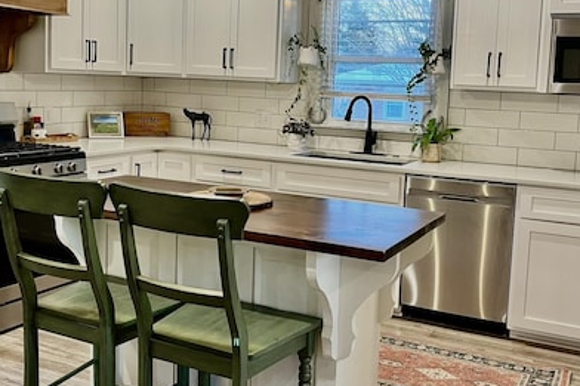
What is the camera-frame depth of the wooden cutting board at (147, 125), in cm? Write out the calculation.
Edge pixels: (123, 123), (171, 123)
True span across the view ≈ 36.1 cm
Span in the image = 171 - 123 = 48 px
Focal length ≈ 720 px
Distance from the camera = focal length * true span / span in the image = 720 * 36.1 / 48 = 541.5 cm
